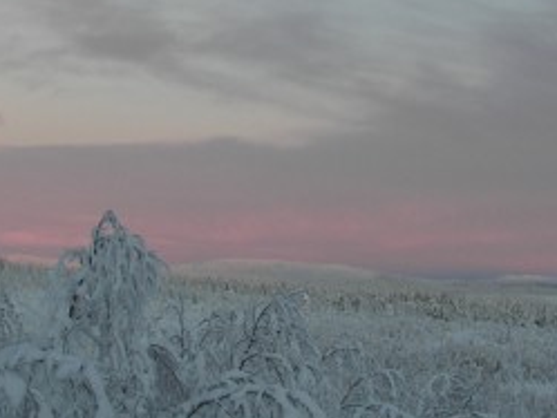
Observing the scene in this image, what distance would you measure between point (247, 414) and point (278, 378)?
179 cm

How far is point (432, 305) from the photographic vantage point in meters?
73.9

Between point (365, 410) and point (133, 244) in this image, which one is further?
point (365, 410)

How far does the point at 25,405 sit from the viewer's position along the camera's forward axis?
25.6 feet

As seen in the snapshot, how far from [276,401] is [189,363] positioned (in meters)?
2.39

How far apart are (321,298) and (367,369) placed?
62.1 m

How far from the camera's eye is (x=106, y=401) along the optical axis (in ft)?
24.2

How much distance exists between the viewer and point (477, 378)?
17292 mm

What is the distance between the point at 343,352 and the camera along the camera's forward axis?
550 inches

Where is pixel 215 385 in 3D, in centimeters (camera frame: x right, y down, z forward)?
(-62, 179, 882)

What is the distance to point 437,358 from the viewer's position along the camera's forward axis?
39.8 m

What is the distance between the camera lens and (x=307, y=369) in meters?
10.5

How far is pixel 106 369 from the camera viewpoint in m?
9.49

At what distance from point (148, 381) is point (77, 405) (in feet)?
6.47

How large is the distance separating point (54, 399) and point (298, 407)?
8.00 ft

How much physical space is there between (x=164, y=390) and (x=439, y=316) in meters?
58.9

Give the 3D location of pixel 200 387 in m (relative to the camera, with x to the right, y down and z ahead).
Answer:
(-0.92, 2.13, 10.37)

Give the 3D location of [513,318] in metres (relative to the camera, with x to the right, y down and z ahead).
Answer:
(18.72, 8.68, 66.67)

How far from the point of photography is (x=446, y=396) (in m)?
16.3
